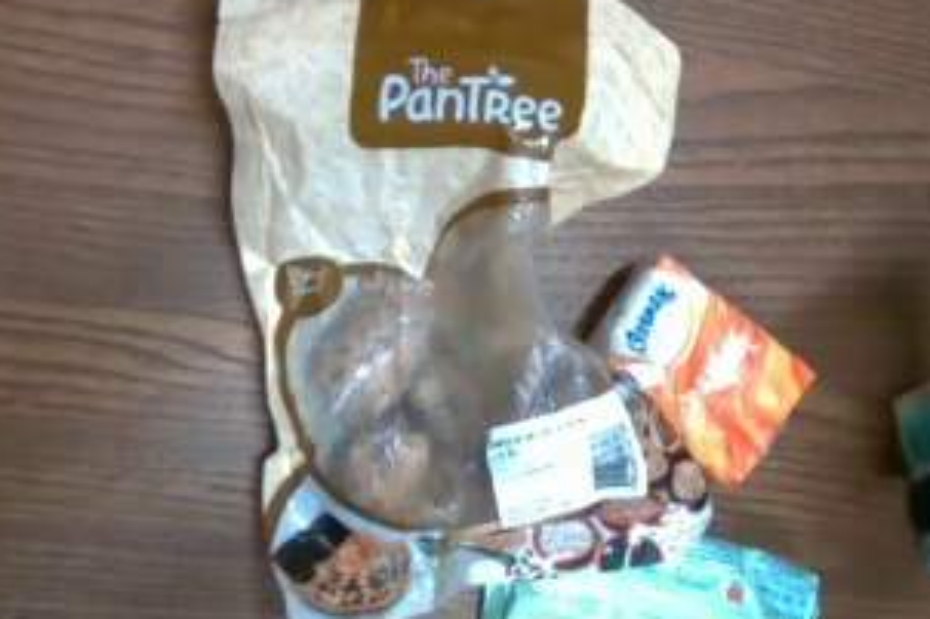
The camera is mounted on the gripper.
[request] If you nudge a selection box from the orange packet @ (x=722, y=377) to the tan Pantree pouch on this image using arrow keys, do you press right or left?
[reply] Left
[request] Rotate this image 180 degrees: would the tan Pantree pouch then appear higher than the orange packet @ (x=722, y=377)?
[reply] No
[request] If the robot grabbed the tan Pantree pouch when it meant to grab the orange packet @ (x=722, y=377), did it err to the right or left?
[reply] Left
